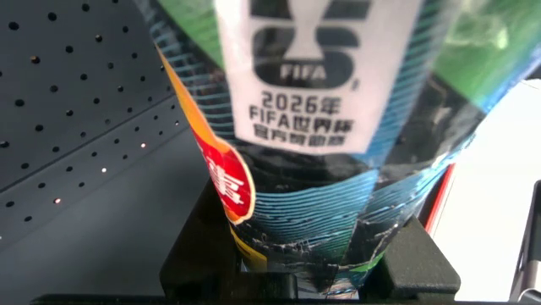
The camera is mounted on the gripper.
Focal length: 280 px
(1) Could you estimate how far pixel 68,77 is from the camera?
(A) 227 millimeters
(B) 386 millimeters
Solution: (A)
(2) pixel 164,174 further than 800 millimeters from cam
(A) Yes
(B) No
Solution: (B)
(3) Give me the direct distance from pixel 68,246 to pixel 65,285.
(A) 38 millimeters
(B) 56 millimeters
Solution: (B)
(4) When you look at this photo, can you tell me which of the two, pixel 145,117 or pixel 99,42, is positioned farther away from the camera that took it?
(A) pixel 145,117
(B) pixel 99,42
Solution: (A)
(5) Say whether pixel 65,285 is located less than 100 millimeters from the camera that shot this.
(A) Yes
(B) No
Solution: (B)
(6) Give me the range from the camera to pixel 139,50.
(A) 121 millimeters
(B) 264 millimeters
Solution: (B)
